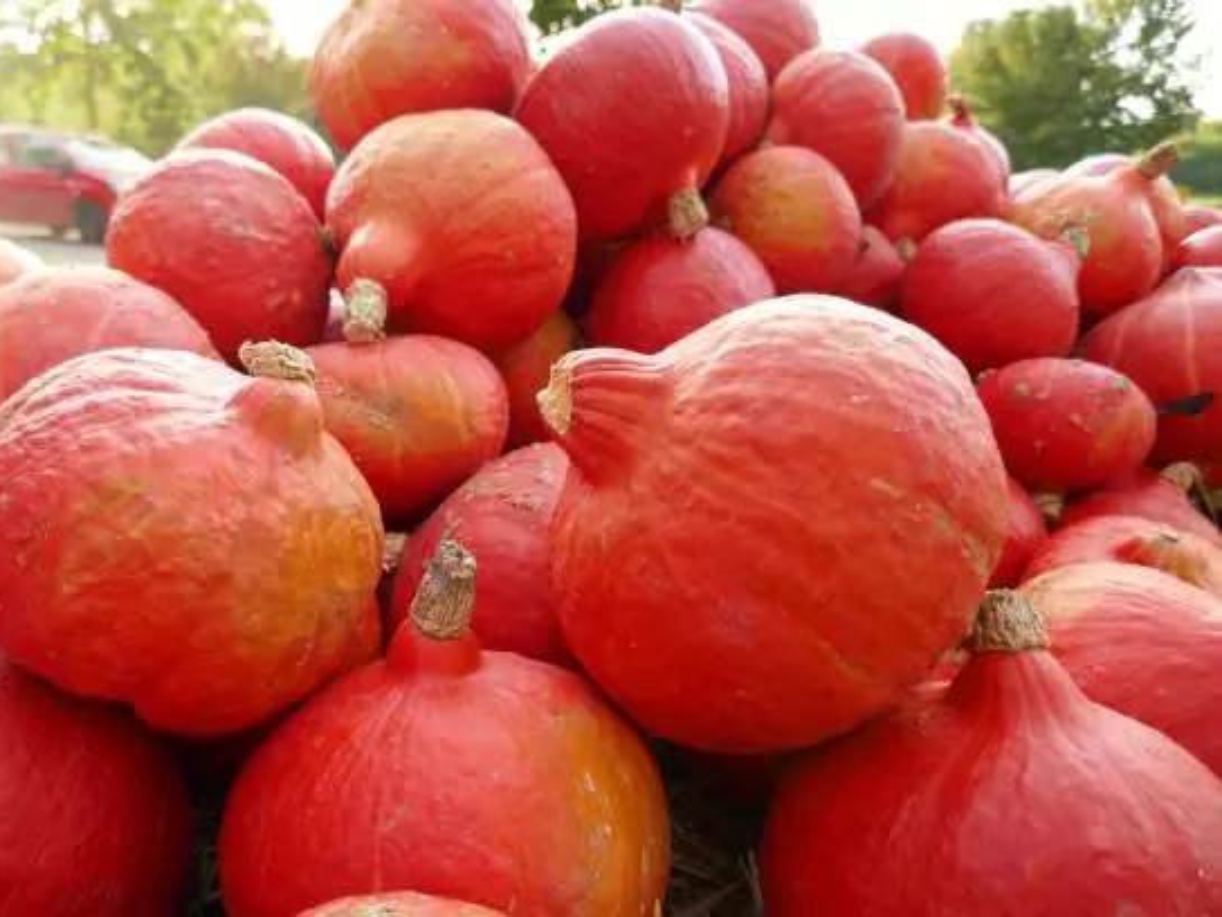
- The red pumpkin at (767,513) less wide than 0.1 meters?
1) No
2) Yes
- 1)
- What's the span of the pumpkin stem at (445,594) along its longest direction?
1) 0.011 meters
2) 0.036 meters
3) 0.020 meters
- 2)
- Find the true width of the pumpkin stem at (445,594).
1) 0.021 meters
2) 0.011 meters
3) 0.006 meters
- 1)
